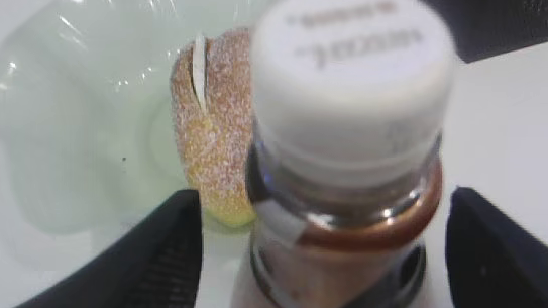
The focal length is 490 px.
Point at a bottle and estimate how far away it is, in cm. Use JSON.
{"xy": [352, 63], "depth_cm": 6.8}
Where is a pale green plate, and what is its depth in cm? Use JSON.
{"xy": [82, 124], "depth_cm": 26.3}
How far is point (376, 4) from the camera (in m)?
0.077
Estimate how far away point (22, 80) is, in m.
0.247
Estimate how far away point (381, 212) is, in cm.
7.9
